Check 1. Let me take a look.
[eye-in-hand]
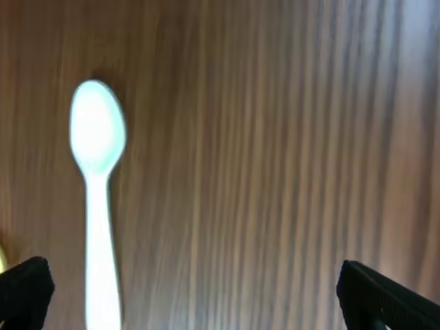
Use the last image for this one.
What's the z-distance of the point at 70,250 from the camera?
7.3 in
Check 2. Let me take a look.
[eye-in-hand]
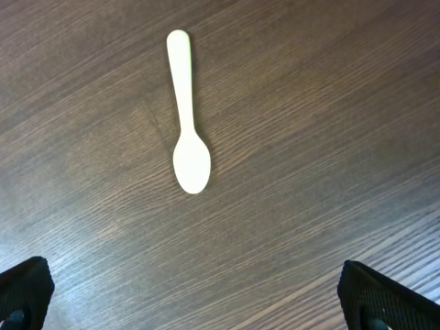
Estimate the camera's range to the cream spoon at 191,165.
10.5 in
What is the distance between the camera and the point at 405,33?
11.4 in
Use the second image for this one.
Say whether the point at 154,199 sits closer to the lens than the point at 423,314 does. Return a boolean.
false
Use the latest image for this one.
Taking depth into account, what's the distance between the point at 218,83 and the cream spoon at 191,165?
3.4 in
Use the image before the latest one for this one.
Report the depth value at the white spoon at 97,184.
7.0 in
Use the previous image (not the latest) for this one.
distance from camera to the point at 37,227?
7.3 in
